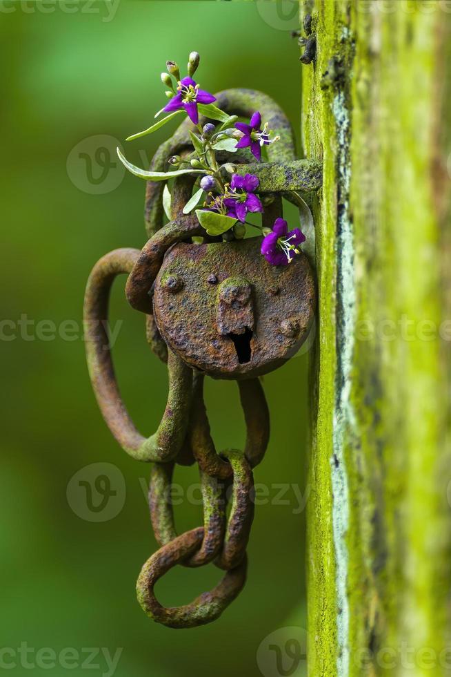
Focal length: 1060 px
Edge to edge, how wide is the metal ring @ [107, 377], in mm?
33 mm
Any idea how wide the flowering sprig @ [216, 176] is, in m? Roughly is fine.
0.04 m
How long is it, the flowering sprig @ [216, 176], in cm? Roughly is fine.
7 cm
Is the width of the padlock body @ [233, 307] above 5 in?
No
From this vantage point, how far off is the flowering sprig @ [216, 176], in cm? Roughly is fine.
32 cm
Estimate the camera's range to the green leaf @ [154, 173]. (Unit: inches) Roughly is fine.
13 in
